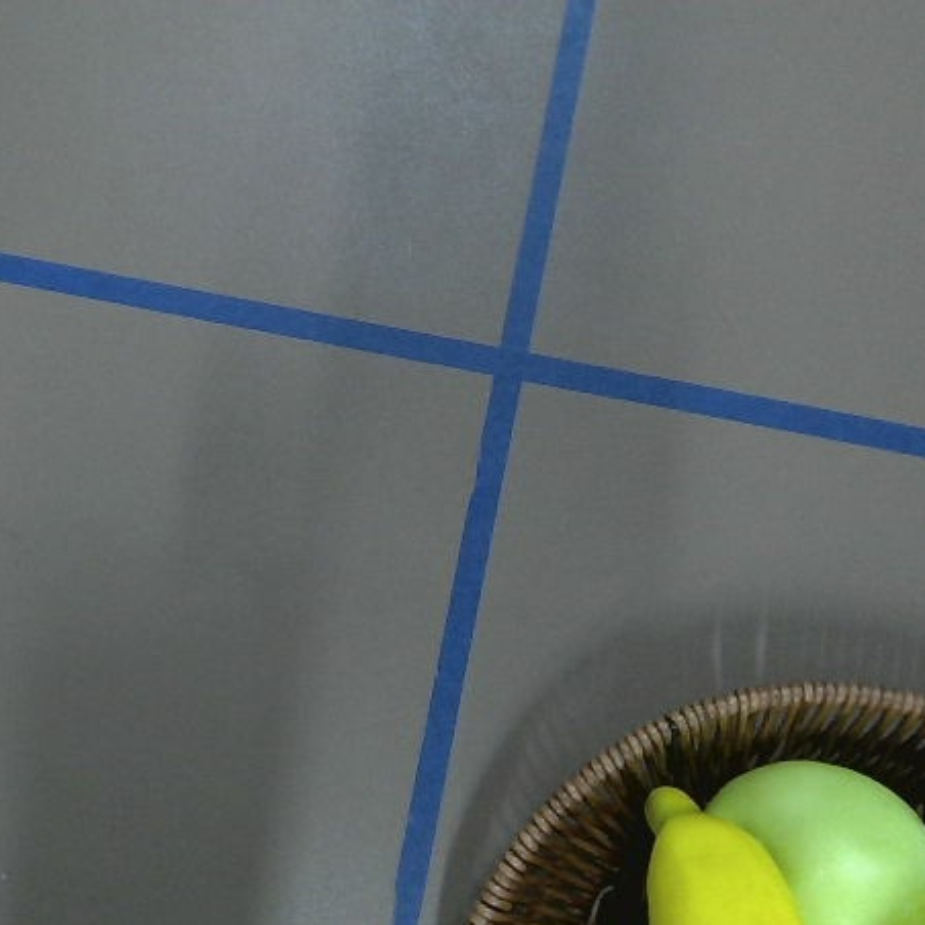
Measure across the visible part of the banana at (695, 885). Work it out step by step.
Actual span ≈ 3.2 cm
Edges: (647, 887), (784, 883)
Span in the image = √((784 − 647)² + (887 − 883)²) = 137 px
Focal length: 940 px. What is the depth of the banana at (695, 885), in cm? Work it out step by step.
Depth = focal length × actual span ÷ span in the image = 940 × 3.2 ÷ 137 = 22.0 cm
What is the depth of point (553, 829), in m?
0.281
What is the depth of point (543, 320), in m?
0.328
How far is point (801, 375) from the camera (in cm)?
32.7
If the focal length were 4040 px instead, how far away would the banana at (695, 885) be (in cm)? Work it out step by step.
Depth = focal length × actual span ÷ span in the image = 4040 × 3.2 ÷ 137 = 94.4 cm
